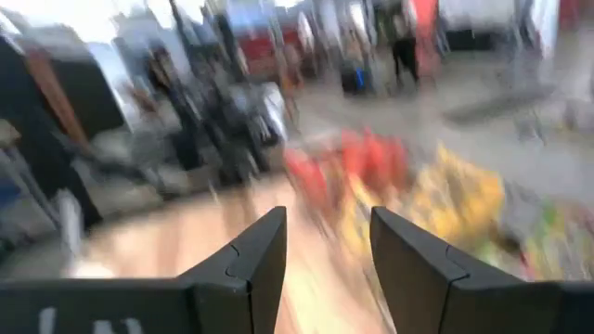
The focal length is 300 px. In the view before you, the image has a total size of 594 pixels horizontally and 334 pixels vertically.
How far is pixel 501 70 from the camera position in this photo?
13.921 ft

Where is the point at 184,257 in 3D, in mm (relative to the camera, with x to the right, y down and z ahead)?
(-226, 174, 589)

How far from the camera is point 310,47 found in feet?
15.088

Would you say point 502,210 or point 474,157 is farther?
point 474,157

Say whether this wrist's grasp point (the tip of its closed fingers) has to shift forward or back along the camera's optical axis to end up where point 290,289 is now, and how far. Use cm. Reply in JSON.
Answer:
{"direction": "forward", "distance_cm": 35.1}

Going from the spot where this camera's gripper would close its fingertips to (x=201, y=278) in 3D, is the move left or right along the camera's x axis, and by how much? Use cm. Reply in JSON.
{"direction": "left", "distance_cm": 3.0}

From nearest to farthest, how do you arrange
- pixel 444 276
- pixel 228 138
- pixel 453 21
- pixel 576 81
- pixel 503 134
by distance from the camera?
1. pixel 444 276
2. pixel 228 138
3. pixel 503 134
4. pixel 576 81
5. pixel 453 21

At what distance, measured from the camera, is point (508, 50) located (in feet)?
13.668

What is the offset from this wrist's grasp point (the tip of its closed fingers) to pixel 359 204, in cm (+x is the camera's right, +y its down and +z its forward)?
(8.2, 3.5, 35.0)

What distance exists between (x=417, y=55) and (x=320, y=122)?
1.824 meters

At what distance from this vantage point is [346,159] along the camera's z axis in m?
0.650

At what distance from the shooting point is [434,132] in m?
3.082

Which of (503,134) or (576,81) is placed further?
(576,81)

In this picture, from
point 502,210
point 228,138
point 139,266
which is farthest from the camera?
point 228,138

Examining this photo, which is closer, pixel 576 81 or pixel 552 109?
pixel 552 109

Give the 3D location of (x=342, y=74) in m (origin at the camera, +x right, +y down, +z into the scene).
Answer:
(0.684, -1.475, 4.671)

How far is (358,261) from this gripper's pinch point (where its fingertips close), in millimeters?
377

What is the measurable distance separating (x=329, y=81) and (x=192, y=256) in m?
4.542

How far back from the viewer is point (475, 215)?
40.4 centimetres

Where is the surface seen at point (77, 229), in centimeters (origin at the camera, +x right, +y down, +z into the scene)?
(-50.9, 13.8, 68.2)

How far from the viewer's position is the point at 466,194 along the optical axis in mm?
426

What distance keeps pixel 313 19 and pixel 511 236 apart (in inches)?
182.08

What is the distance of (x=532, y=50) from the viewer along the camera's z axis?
13.409 feet

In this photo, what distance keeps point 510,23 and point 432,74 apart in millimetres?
1122

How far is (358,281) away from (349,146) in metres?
0.311

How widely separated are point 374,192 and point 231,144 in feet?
1.170

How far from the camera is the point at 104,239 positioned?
71.4 centimetres
